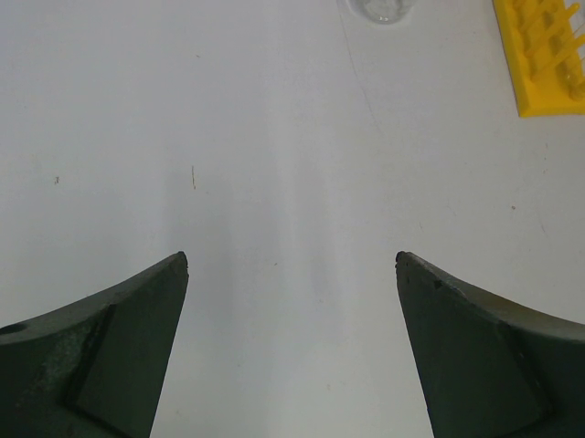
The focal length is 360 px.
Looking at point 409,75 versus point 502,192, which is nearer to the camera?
point 502,192

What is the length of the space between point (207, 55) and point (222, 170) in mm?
140

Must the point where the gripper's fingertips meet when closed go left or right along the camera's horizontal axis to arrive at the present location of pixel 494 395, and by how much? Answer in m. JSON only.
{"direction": "right", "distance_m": 0.044}

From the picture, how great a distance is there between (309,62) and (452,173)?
20.1cm

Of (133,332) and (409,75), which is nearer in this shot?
(133,332)

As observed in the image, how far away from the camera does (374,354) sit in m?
0.34

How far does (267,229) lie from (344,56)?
220mm

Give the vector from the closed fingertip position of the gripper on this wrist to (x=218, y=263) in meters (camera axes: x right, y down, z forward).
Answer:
(-0.074, 0.023, 0.199)

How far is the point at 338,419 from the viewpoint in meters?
0.32

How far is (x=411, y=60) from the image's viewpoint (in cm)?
40.8

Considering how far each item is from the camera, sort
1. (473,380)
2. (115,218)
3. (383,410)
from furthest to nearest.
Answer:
1. (115,218)
2. (383,410)
3. (473,380)

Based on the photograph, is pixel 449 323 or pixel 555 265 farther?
pixel 555 265

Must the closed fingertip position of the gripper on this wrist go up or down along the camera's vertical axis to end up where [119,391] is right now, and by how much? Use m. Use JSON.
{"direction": "down", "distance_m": 0.027}

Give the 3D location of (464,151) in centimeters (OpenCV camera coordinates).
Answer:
(18.4, -7.7, 38.5)

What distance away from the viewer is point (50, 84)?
0.39 metres

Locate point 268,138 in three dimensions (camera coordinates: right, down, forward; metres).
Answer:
(-0.029, -0.089, 0.380)

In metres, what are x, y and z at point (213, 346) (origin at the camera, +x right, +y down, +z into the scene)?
(-0.076, 0.116, 0.331)

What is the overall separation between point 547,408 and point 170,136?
14.98 inches

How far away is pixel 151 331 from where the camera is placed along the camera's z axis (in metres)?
0.11

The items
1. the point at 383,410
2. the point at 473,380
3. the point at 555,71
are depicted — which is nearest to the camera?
the point at 473,380

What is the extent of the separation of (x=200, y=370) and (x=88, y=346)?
0.888 feet

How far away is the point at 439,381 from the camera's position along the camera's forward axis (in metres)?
0.11

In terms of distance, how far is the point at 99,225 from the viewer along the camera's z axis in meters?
0.35

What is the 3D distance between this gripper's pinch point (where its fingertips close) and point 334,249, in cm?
21.0

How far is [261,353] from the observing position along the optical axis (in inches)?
13.03

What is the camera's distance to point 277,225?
0.36m

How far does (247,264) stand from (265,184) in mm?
83
